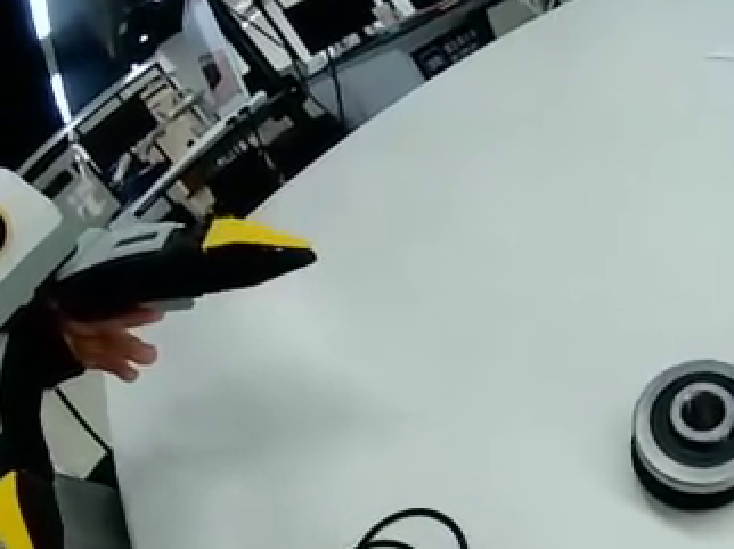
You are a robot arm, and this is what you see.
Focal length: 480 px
[INFO] pixel <500, 331> distance from viewpoint: 20 cm
[INFO] sensor-to-pixel <573, 30> distance: 60 cm
[INFO] pixel <67, 260> distance from viewpoint: 21 cm
[INFO] pixel <215, 137> depth: 69 cm
[INFO] spatial distance pixel <582, 238> to pixel <441, 48>: 210 cm
